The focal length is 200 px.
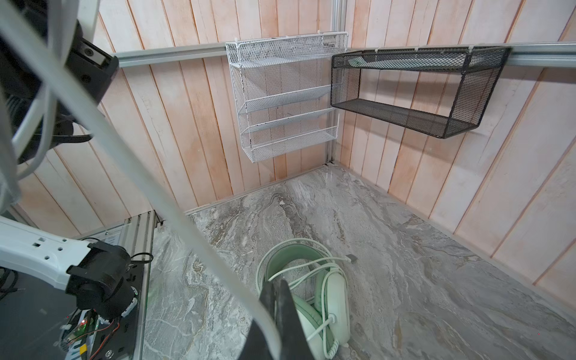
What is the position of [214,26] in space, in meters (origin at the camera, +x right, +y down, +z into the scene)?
(-0.165, -0.389, 0.562)

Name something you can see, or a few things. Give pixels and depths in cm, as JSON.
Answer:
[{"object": "mint-green headset", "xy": [331, 292], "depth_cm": 32.1}]

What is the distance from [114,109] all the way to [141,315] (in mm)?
488

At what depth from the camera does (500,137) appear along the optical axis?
41.2 cm

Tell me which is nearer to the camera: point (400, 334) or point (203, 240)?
point (203, 240)

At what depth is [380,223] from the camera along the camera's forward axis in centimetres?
55.9

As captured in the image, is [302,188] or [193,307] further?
[302,188]

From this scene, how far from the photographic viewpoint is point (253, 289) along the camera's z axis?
1.447ft

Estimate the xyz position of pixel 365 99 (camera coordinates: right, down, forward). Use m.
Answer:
(0.312, -0.244, 0.683)

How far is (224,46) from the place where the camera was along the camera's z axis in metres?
0.561

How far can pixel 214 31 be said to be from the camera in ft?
1.858

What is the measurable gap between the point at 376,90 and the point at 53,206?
1.025 metres

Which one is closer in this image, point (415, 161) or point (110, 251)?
point (110, 251)

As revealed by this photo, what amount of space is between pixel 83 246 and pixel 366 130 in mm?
803

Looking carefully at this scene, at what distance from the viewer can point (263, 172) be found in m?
0.827

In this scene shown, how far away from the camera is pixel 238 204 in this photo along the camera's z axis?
68.7 cm

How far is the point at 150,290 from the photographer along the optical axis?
1.519 ft

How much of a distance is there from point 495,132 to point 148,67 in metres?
0.827
